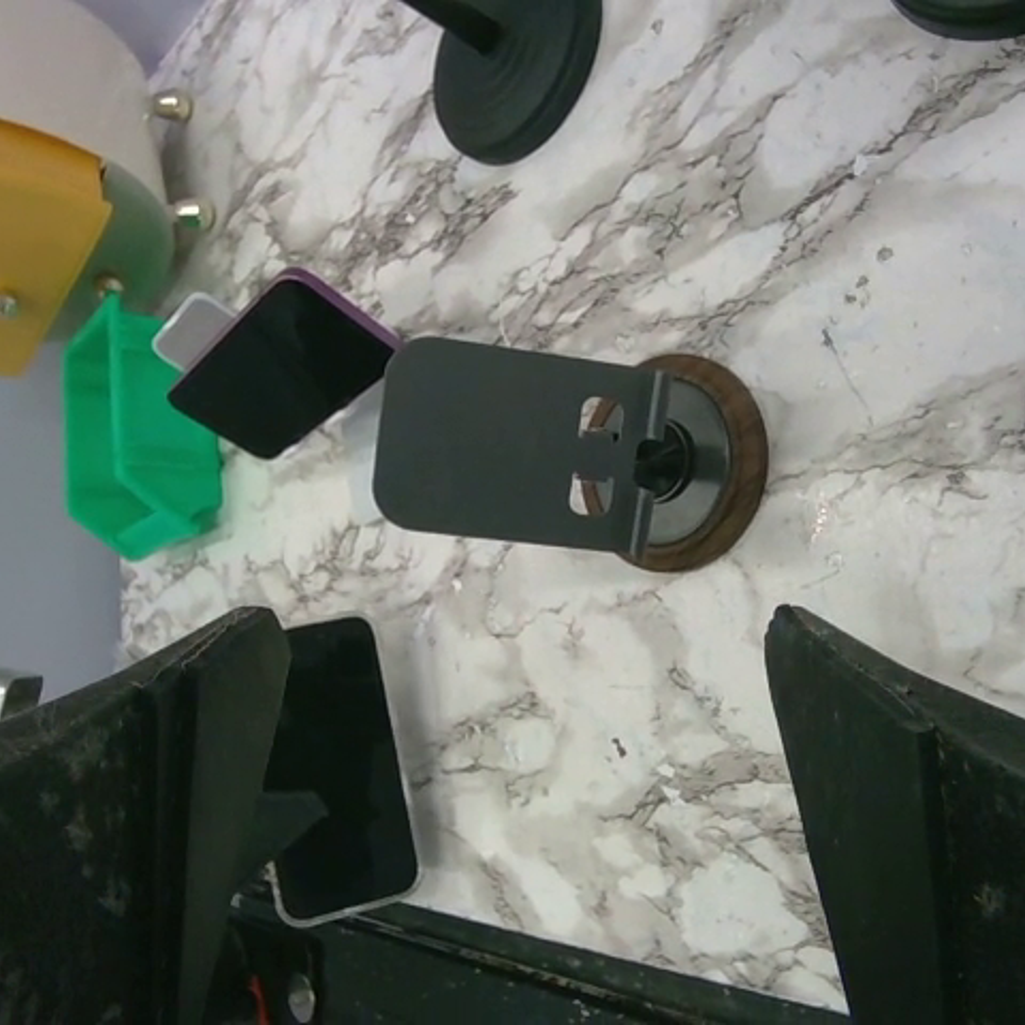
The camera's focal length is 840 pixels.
[request] At a 0.04 metres opening, is the phone stand at (639,464) too wide for the gripper fingers? (Y/N)
[reply] Y
[request] right or left: to end up in the horizontal centre of the frame, which way does the round stand at (710,464) move?
[reply] left
